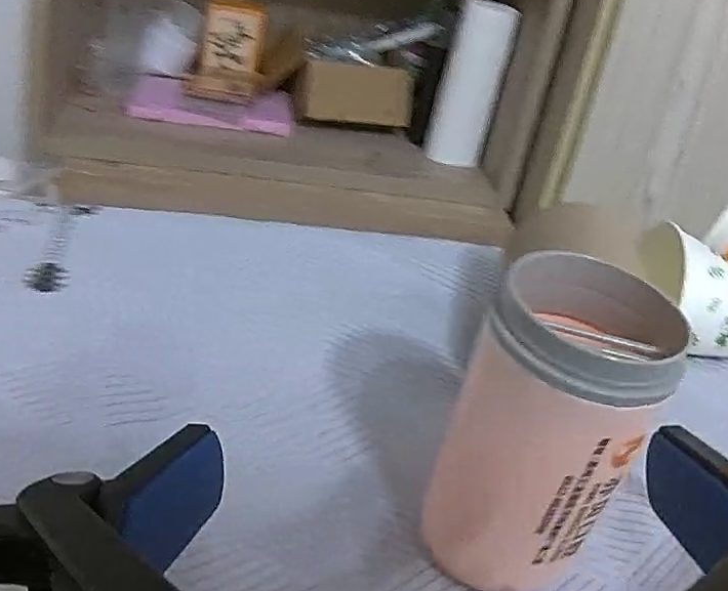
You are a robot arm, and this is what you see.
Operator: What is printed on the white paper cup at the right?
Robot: Small green leaf-like marks
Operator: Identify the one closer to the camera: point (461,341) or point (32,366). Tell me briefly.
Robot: In the depth comparison of point (461,341) and point (32,366), the closer one is point (32,366).
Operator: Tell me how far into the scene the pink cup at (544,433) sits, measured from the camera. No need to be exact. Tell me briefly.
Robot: From the viewpoint of this photo, the pink cup at (544,433) is 21 centimeters away.
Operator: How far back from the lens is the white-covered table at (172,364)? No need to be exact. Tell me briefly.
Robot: In camera coordinates, the white-covered table at (172,364) has a depth of 33 centimeters.
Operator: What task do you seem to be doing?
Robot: Grasping the pink container
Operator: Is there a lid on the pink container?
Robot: No, the top of the pink container is open.
